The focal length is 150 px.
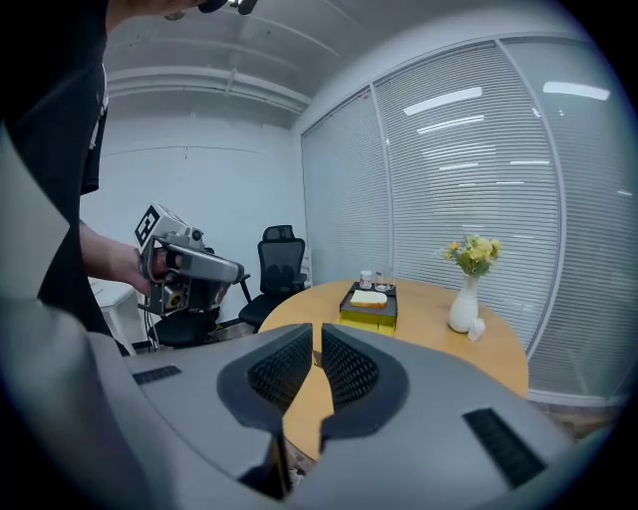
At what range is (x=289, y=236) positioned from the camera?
5.014ft

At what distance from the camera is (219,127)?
1.337 m

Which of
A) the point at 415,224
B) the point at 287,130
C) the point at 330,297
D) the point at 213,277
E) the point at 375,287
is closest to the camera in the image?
the point at 213,277

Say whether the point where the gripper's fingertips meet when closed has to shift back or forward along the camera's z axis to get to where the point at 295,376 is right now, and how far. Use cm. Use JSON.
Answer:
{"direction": "back", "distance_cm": 2.8}

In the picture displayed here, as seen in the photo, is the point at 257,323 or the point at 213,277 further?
the point at 257,323

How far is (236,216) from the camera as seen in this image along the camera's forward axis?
5.298 feet

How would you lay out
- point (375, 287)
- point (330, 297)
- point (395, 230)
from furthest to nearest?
point (395, 230), point (330, 297), point (375, 287)

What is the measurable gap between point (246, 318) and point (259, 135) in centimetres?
219.2

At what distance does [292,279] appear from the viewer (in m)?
1.511

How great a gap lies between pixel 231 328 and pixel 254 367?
2.068 metres

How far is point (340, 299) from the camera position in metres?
0.734

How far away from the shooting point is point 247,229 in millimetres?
1701

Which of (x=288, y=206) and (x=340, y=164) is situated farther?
(x=288, y=206)

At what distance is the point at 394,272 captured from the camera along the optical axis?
3.561 ft

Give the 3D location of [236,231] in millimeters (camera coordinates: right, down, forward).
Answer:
(-973, -242, 1628)

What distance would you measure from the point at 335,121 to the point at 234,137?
4.096ft

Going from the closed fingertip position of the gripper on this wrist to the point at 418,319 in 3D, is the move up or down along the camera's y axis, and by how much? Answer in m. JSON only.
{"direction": "down", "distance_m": 0.208}

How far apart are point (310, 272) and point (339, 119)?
5.946 feet

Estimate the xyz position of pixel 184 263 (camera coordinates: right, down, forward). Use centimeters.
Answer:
(-16.8, 1.4, 15.1)

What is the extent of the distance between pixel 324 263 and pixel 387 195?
40.07 inches

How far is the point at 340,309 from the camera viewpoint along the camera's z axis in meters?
0.535

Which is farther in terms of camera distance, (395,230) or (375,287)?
(395,230)

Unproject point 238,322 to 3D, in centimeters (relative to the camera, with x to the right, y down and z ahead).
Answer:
(-102.3, 88.5, 166.9)

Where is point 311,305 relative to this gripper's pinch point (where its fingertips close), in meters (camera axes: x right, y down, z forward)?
(-0.033, 0.199, 0.583)

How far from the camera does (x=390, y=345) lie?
0.223 feet

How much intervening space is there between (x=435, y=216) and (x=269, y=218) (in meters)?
1.734

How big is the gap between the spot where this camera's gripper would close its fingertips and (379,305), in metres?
0.484
